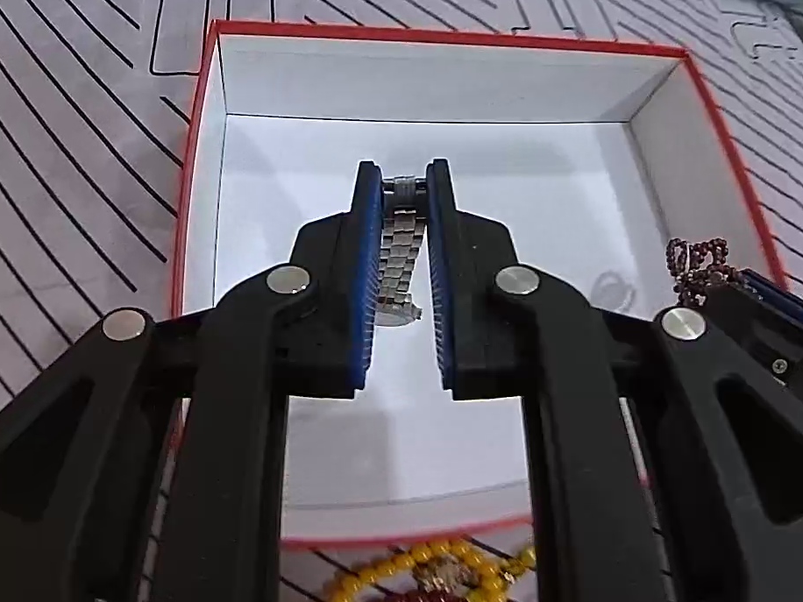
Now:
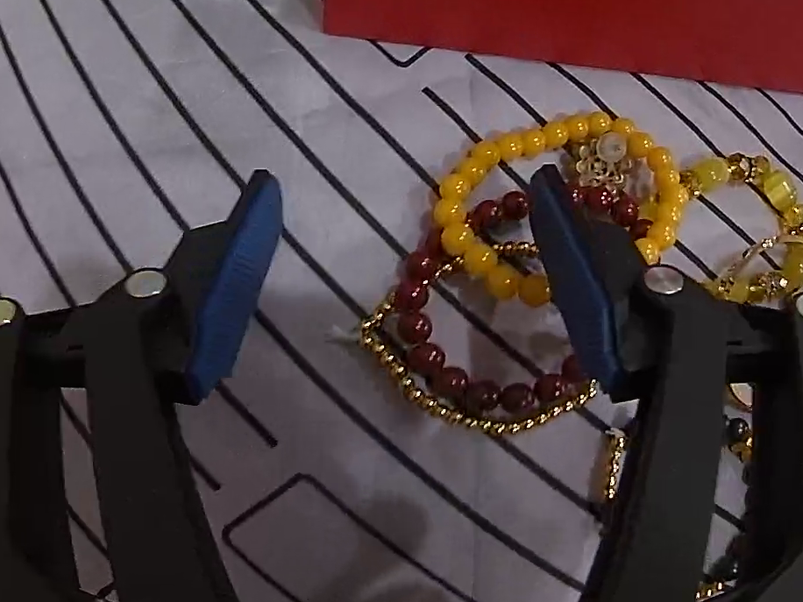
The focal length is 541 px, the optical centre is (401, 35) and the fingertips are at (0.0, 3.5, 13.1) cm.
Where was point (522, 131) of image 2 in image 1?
[378, 561]
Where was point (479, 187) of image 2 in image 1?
[352, 599]
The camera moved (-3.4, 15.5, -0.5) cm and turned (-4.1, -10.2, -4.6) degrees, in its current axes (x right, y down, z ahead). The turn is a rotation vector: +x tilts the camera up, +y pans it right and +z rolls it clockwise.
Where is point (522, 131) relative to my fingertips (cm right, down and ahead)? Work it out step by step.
Match in image 1: (378, 561)
Lens distortion: too large to triangulate
Estimated depth ≈ 14.7 cm
Right of the camera = (x - centre x) * depth / focal length = (522 - 401) * 14.7 / 541 = 3.3 cm
Down from the camera = (y - centre y) * depth / focal length = (131 - 35) * 14.7 / 541 = 2.6 cm
From the fingertips = (right, down, depth) - fingertips = (3.3, 2.6, 14.7) - (0.0, 3.5, 13.1) = (3.3, -0.9, 1.6) cm
Would closing now pinch that exact spot? no
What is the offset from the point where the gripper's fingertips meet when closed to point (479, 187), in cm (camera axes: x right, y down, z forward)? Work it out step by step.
Match in image 1: (352, 599)
Lens distortion: too large to triangulate
Estimated depth ≈ 13.6 cm
Right of the camera ≈ 2.0 cm
Down from the camera ≈ 4.0 cm
From the fingertips = (right, down, depth) - fingertips = (2.0, 4.0, 13.6) - (0.0, 3.5, 13.1) = (2.0, 0.5, 0.5) cm
Would closing now pinch that exact spot? maybe
